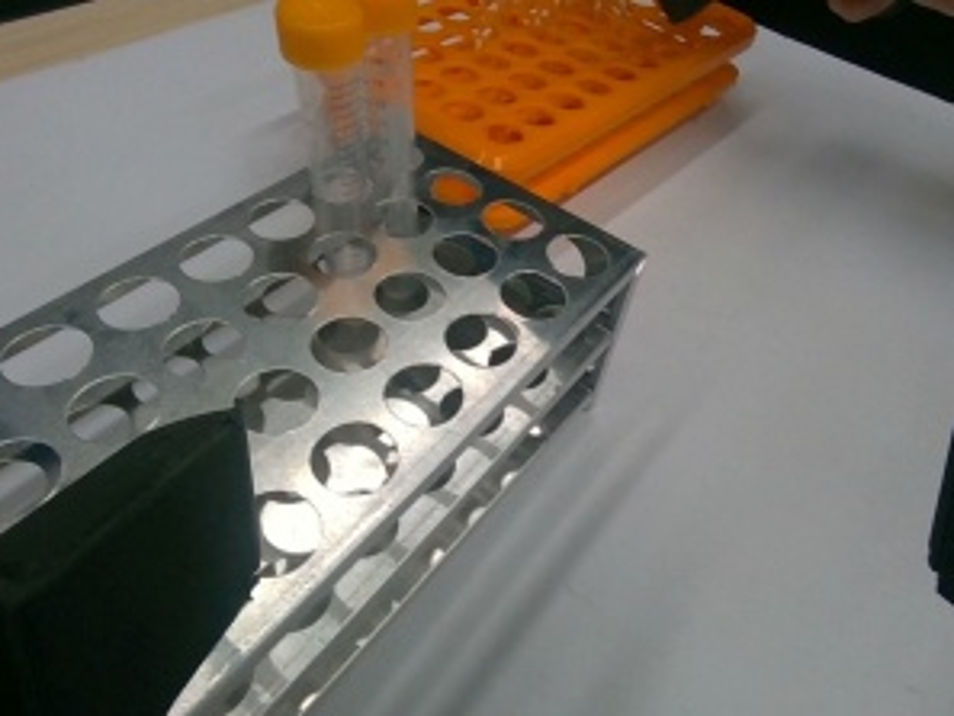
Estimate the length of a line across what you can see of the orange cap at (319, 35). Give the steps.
Actual size ≈ 2.0 cm
Opposite edges: (277, 35), (364, 35)
Size in pixels = 364 - 277 = 87 px
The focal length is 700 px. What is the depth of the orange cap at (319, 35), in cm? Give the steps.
Depth = focal length · actual size / size in pixels = 700 · 2.0 / 87 = 16.1 cm
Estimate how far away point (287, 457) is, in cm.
14.9
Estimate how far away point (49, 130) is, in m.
0.324
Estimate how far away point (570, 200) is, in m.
0.349
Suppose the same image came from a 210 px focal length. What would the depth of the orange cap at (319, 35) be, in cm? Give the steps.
Depth = focal length · actual size / size in pixels = 210 · 2.0 / 87 = 4.8 cm
